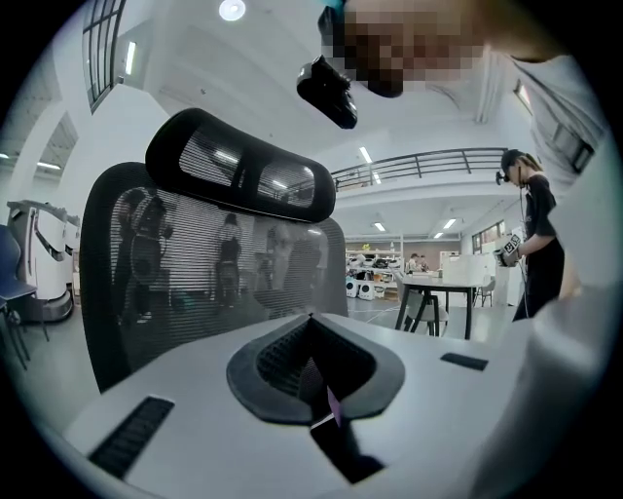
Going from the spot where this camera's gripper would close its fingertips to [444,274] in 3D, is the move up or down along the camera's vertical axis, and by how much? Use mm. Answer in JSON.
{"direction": "down", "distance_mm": 153}

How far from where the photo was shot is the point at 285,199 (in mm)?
280

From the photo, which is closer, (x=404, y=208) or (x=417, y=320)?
(x=417, y=320)

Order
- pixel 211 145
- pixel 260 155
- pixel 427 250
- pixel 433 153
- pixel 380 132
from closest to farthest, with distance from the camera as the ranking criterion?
pixel 211 145
pixel 260 155
pixel 433 153
pixel 380 132
pixel 427 250

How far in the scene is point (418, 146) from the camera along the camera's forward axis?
3.680 meters

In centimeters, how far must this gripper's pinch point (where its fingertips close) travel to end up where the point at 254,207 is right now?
21.4

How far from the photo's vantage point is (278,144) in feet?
18.016

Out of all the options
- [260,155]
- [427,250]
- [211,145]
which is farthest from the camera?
[427,250]

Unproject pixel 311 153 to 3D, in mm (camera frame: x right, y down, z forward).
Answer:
(25, -3677, 5353)

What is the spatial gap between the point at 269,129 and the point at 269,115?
24.63 inches

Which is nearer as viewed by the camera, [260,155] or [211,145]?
[211,145]

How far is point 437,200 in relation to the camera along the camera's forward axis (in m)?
2.594

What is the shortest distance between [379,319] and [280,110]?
641.5cm

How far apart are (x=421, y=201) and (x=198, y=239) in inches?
150.79

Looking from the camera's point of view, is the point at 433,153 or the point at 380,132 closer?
the point at 433,153

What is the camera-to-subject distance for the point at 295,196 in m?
0.290

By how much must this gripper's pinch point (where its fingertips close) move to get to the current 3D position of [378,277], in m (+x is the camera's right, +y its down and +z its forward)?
(1.769, 0.800, 3.492)

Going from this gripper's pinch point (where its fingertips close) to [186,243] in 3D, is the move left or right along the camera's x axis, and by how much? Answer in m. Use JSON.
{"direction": "left", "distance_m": 0.192}

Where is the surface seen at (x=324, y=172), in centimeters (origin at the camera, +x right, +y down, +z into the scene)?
(3.2, -16.5, 31.2)

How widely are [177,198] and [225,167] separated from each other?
0.090 metres

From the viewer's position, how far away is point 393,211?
145.02 inches

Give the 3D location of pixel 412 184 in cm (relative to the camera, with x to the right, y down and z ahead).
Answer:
(218.0, -128.9, 264.8)

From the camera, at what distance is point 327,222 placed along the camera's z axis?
36.7cm

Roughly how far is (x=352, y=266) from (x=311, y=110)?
16.828 feet

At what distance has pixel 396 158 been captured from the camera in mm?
3117

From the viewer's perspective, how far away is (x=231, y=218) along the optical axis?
0.230m

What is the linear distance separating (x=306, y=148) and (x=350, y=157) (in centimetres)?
184.9
